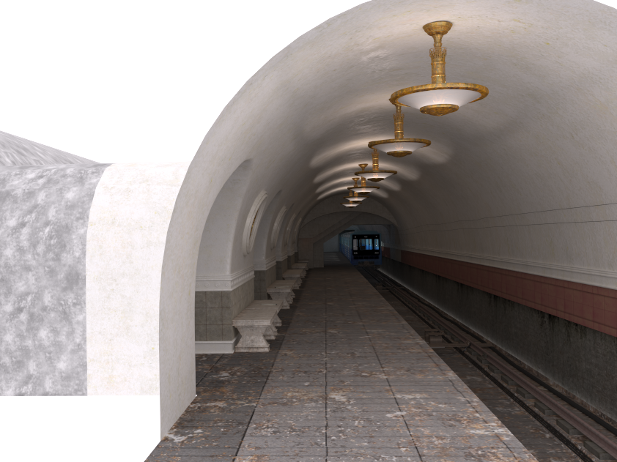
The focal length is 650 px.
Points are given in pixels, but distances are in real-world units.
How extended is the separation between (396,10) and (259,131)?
233 cm

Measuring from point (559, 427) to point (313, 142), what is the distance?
6404mm

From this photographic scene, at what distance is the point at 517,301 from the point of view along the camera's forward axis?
555 inches

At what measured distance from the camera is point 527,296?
44.0 ft

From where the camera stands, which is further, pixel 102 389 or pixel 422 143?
pixel 422 143

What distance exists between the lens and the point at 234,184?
9562mm

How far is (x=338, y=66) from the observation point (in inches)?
298

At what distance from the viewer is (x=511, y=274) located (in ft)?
47.5

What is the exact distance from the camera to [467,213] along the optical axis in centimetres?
1762

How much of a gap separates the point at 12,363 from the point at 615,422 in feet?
27.0

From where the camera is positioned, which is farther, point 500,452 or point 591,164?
point 591,164

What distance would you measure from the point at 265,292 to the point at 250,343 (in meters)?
5.90

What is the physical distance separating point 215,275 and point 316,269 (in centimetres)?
2453

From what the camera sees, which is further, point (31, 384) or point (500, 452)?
point (31, 384)

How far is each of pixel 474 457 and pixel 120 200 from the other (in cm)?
486

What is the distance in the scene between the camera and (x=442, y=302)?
77.3 feet

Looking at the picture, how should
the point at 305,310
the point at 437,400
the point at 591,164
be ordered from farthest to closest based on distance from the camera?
the point at 305,310, the point at 591,164, the point at 437,400

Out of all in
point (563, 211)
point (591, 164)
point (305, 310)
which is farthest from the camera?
point (305, 310)

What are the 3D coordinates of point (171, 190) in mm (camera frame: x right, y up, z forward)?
(-1649, 486, 7793)

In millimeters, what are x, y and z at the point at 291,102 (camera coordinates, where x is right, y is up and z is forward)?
(-212, 1571, 7961)

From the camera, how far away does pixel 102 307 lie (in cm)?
745

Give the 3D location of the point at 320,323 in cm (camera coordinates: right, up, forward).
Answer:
(25, -191, 1343)

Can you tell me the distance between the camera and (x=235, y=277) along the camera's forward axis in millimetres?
10555
